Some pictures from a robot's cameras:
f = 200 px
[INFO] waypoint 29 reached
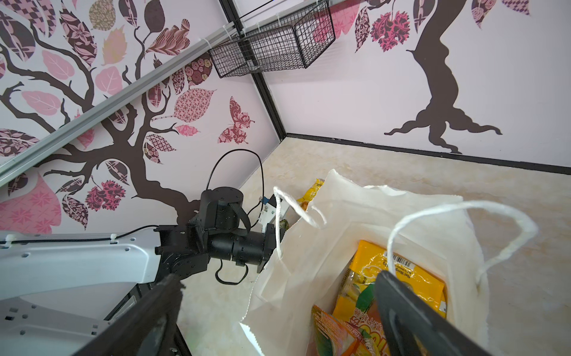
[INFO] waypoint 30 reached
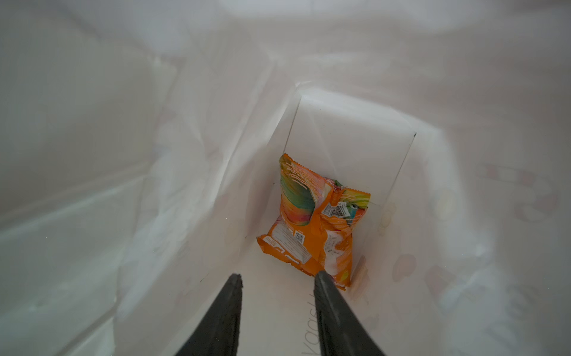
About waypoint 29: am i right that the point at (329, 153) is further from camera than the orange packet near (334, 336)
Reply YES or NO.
YES
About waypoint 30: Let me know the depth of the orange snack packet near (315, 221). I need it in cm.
22.0 cm
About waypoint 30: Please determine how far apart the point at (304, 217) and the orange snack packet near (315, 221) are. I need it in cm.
1.3 cm
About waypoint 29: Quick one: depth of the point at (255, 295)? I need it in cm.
21.5 cm
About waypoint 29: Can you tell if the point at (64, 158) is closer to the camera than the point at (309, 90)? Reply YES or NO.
YES
